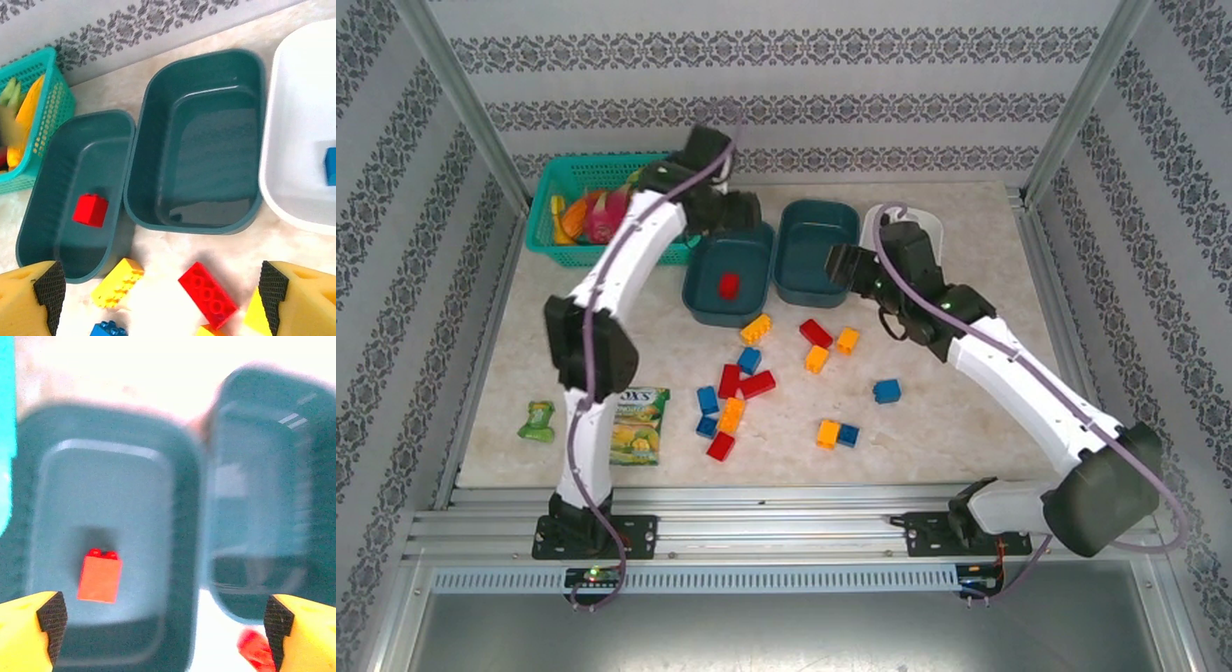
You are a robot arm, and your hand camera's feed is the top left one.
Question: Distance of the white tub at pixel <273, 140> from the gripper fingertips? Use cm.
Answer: 25.1 centimeters

